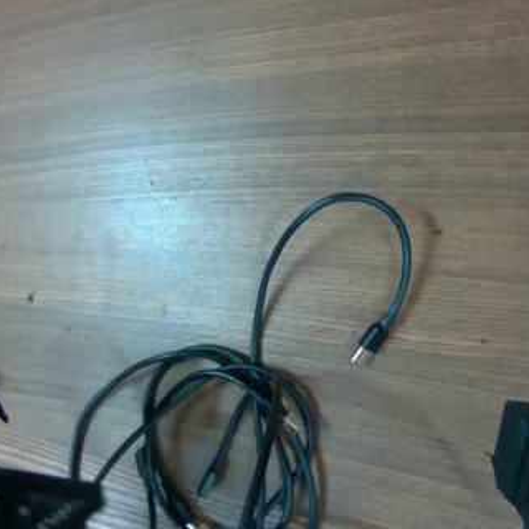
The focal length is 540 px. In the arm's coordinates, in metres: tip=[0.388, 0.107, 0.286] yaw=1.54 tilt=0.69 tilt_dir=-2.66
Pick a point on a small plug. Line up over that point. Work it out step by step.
Small plug: at (376, 336)
Going straight down, the gripper lands at: (415, 344)
Gap right in the image ≈ -0.025 m
Gap up in the image ≈ 0.005 m
Image right, in the arm's axes = (cos(yaw), sin(yaw)) = (cos(1.54), sin(1.54)) = (0.031, 1.000)
Image up, in the arm's axes = (-sin(yaw), cos(yaw)) = (-1.000, 0.031)
Move = gap right × image right + gap up × image up = -0.025 × (0.031, 1.000) + 0.005 × (-1.000, 0.031) = (-0.006, -0.025) m
New position = tip + move = (0.388, 0.107) + (-0.006, -0.025) = (0.382, 0.082) m
Distance to move = √((-0.006)² + (-0.025)²) = 0.026 m
Lined up already (within 0.02 m)? 0.026 ≥ 0.02, so no
